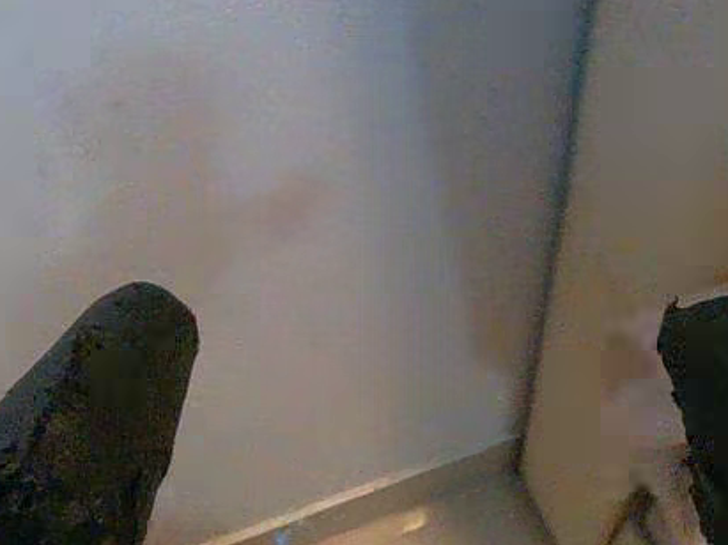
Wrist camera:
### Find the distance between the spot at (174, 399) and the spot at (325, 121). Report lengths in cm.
The distance is about 29.2 cm.

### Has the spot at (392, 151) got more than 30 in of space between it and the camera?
nope

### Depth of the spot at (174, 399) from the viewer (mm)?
About 93 mm from the camera.

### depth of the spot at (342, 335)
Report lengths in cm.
Its depth is about 52.3 cm.

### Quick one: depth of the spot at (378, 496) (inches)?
The camera is 31.0 in from the spot at (378, 496).

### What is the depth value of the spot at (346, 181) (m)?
Depth: 0.408 m.

